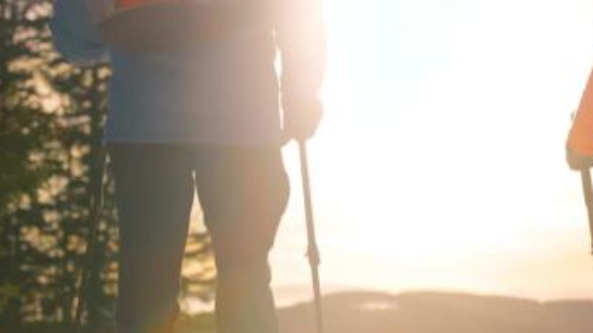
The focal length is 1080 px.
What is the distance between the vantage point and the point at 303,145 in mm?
4299

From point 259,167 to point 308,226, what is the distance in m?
0.32

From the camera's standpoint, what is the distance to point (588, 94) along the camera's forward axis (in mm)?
4359

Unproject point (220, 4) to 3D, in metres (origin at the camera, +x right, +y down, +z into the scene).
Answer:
(-0.29, -0.62, 4.21)

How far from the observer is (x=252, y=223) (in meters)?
4.33

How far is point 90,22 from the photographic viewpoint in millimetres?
4506

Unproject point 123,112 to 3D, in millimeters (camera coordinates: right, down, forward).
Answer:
(-676, -208, 4260)

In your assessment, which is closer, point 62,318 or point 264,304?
point 264,304

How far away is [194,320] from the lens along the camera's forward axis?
25117 mm

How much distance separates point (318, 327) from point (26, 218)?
21936 mm

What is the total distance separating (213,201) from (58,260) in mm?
22737

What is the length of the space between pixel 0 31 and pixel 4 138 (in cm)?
1631

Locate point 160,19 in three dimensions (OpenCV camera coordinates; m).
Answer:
(-0.52, -0.56, 4.15)

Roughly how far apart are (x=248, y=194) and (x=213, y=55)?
566 millimetres

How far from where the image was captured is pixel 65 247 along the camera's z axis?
26482mm

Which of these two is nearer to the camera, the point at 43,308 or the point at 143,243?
the point at 143,243

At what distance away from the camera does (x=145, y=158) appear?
421 centimetres

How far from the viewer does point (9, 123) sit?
33.6 feet

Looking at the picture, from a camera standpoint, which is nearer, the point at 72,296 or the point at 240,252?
the point at 240,252

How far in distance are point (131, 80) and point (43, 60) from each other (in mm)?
22857

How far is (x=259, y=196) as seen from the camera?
435 centimetres
